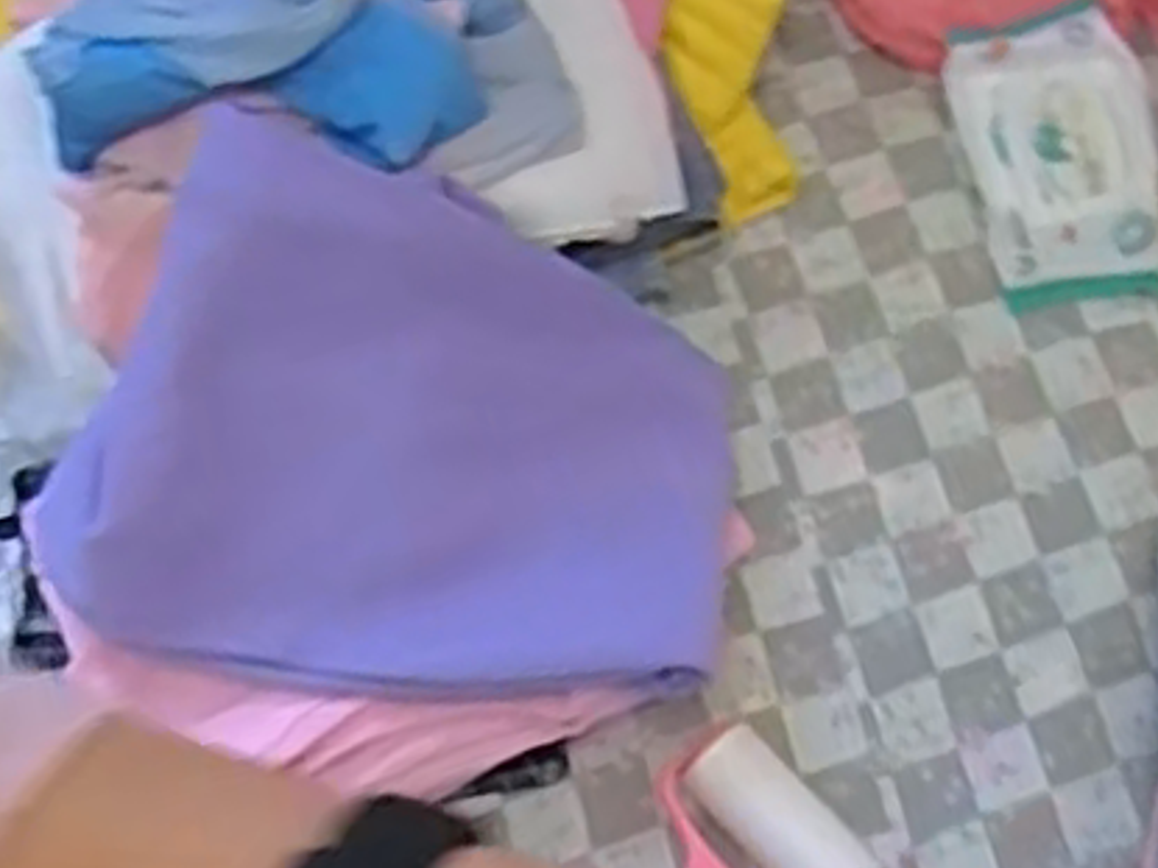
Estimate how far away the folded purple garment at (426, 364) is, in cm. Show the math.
Opposite edges: (33, 505), (730, 505)
True size ≈ 33.5 cm
Size in the image = 730 - 33 = 697 px
Focal length ≈ 1720 px
Distance from the camera = focal length * true size / size in the image = 1720 * 33.5 / 697 = 82.7 cm
